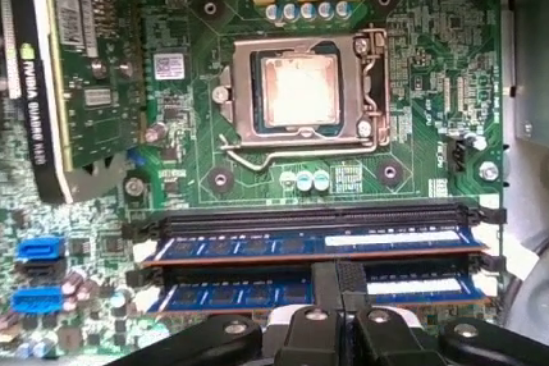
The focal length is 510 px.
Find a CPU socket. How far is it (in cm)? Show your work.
Position in the image: (292, 94)
Opposite edges: (220, 107), (388, 92)
Size in the image = √((388 - 220)² + (107 - 92)²) = 169 px
Physical size ≈ 7.3 cm
Distance = focal length · physical size / size in the image = 510 · 7.3 / 169 = 22.0 cm
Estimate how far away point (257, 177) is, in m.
0.225
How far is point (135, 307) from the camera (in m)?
0.229
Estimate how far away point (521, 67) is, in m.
0.222
